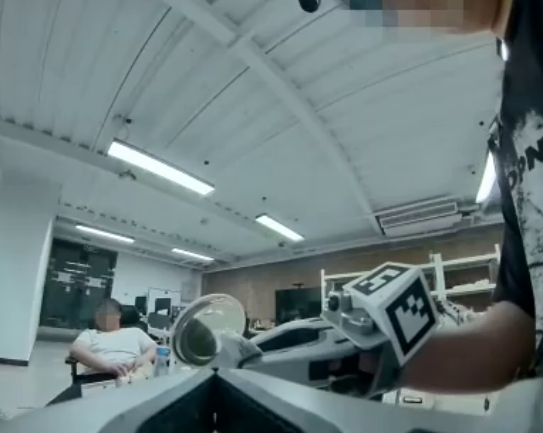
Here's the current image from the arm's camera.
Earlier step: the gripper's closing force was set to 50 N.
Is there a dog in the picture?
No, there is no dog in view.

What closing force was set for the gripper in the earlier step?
The gripper's closing force was set to 50 N.

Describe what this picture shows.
It is a low view up into a workshop-like room with ceiling lights, a seated person in a light shirt, another person's arm at the right, and a device carrying a cube with black-and-white square markers.

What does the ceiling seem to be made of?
It seems to be made of ribbed metal panels.

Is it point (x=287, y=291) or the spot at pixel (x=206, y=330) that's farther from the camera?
point (x=287, y=291)

